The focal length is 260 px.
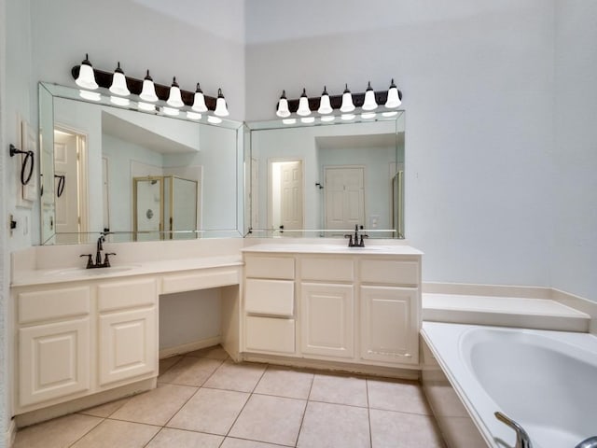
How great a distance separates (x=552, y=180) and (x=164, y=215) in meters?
3.02

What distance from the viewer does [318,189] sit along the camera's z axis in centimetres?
235

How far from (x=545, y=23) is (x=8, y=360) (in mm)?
3975

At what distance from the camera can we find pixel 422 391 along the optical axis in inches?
66.0

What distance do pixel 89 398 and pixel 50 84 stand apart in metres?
2.02

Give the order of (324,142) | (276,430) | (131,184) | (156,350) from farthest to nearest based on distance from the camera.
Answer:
(324,142), (131,184), (156,350), (276,430)

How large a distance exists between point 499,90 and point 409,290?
5.64ft

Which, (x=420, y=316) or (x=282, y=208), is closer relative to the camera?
(x=420, y=316)

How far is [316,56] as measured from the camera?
2.34 metres

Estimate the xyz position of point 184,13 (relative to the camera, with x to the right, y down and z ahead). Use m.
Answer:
(-0.97, -1.78, 2.20)

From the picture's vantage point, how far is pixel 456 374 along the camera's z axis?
121 centimetres

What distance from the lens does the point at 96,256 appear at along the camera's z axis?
180 cm

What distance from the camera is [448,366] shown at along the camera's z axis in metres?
1.29

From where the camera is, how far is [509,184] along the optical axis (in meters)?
2.01

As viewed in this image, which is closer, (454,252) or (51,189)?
(51,189)

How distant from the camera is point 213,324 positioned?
2.32 metres

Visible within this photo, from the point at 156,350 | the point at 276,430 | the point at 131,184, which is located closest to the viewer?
the point at 276,430

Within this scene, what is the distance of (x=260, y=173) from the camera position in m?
2.49

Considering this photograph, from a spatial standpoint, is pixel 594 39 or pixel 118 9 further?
pixel 118 9

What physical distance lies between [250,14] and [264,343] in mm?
2928

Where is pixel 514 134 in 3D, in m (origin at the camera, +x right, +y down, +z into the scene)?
(1.67, -0.69, 2.00)

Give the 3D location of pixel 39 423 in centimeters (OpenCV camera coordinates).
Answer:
(-142, 109, 142)

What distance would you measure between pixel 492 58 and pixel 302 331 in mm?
2568
